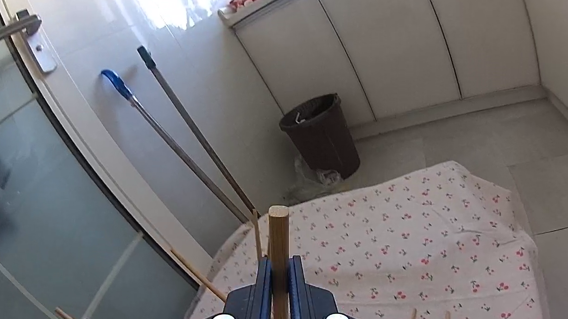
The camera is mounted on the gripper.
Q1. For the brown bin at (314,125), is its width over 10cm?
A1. Yes

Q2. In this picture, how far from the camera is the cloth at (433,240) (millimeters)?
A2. ~395mm

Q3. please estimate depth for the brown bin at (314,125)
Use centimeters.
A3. ~99.1cm

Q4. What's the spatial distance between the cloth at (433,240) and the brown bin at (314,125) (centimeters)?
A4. ~68.8cm

